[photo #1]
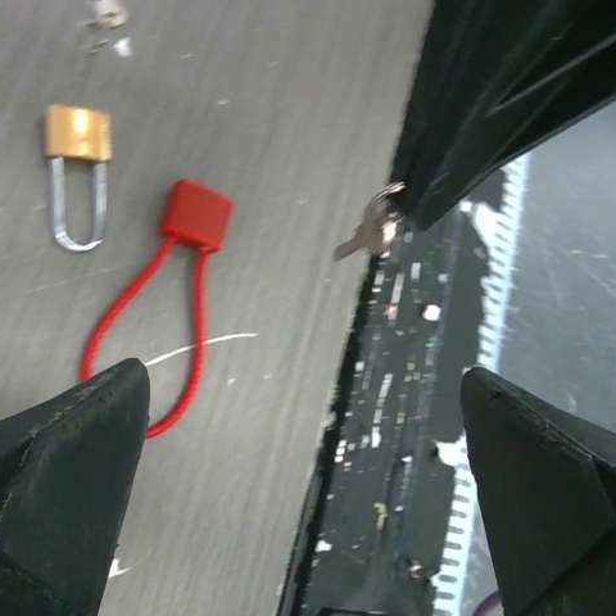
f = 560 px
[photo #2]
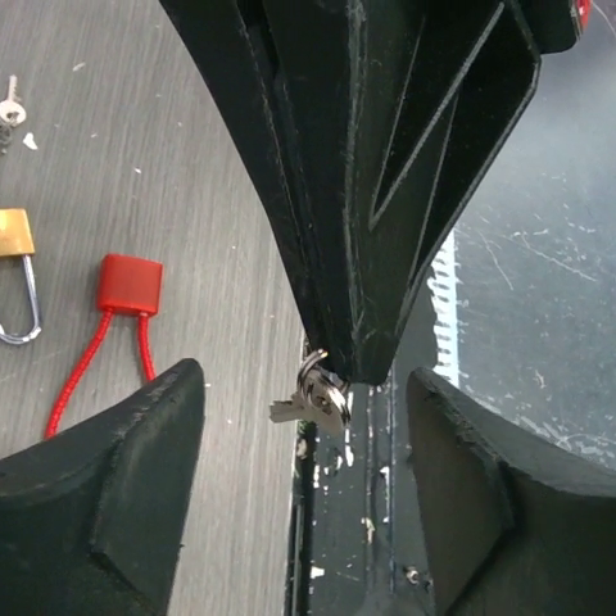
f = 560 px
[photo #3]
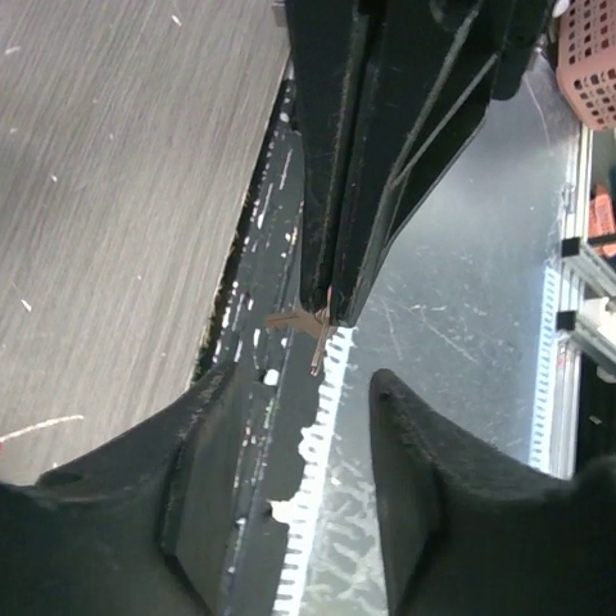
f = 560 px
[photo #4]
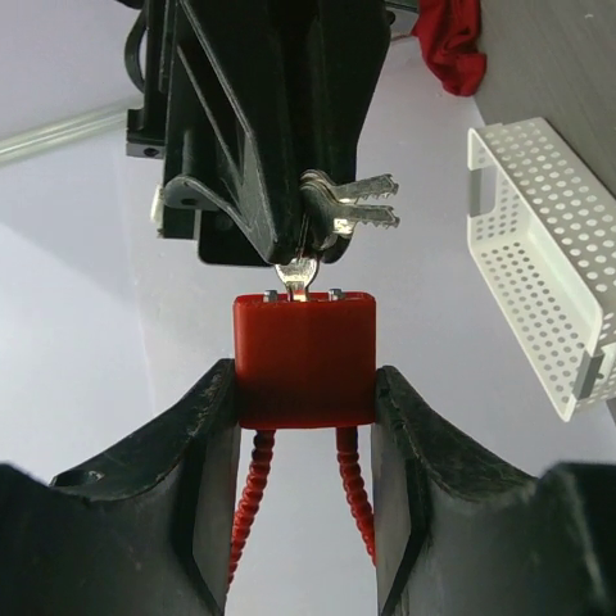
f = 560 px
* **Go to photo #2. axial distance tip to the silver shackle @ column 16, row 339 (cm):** 9
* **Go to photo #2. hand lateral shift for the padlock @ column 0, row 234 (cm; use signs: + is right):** -16
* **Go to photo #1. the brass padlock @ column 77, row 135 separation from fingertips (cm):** 20
